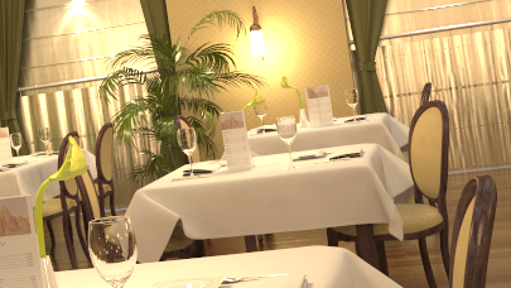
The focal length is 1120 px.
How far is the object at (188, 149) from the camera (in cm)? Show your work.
Edges: (189, 124), (189, 176)
True span ≈ 24.4 cm
Span in pixels = 176 - 124 = 52 px
Distance from the camera = focal length * true span / span in pixels = 1120 * 24.4 / 52 = 525.5 cm
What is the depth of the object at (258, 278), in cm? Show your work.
Edges: (222, 280), (286, 275)
True span ≈ 14.1 cm
Span in pixels = sqrt((286 - 222)^2 + (280 - 275)^2) = 64 px
Distance from the camera = focal length * true span / span in pixels = 1120 * 14.1 / 64 = 246.8 cm
